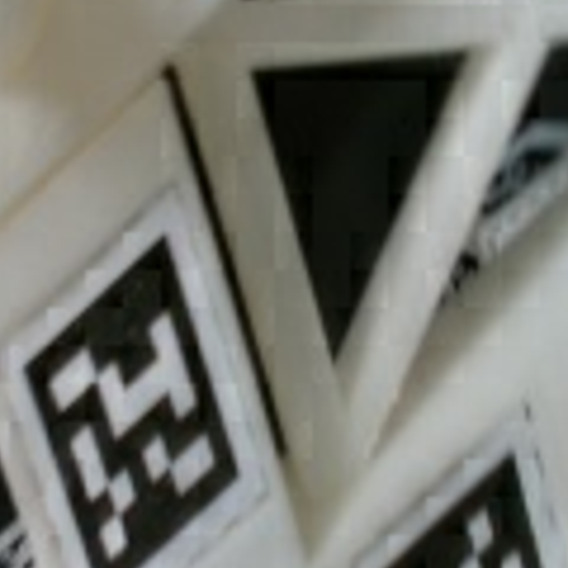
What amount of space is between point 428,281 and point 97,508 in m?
0.05

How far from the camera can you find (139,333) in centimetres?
9.0

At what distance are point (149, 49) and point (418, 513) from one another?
48mm

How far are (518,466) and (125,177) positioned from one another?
0.181ft

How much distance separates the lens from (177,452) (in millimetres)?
92

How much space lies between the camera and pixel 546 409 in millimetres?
101

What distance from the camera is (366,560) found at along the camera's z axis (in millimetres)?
98

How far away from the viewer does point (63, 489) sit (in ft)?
0.29

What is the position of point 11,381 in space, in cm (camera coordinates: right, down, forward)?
(-3.3, 0.7, 8.8)

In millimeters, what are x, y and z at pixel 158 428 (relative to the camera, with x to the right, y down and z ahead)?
(-16, 10, 92)

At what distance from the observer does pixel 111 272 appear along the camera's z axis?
89mm

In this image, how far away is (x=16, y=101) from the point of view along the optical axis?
0.09 m

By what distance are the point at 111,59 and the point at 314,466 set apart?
0.04 metres

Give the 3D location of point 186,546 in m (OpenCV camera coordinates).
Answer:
(-0.012, 0.019, 0.093)

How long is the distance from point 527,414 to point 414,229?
2.1cm

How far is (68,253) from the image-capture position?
0.289 ft

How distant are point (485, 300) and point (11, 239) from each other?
6.4 centimetres

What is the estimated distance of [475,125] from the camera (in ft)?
0.36
